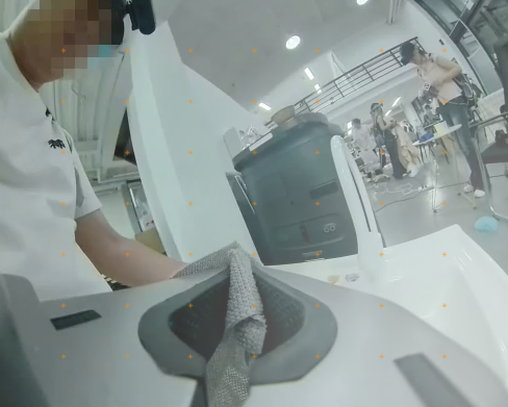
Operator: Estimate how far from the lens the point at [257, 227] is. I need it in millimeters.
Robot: 880
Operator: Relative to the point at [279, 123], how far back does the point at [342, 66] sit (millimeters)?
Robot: 2964
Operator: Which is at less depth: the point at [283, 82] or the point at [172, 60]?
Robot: point at [172, 60]
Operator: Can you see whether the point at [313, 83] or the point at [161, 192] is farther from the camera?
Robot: point at [313, 83]
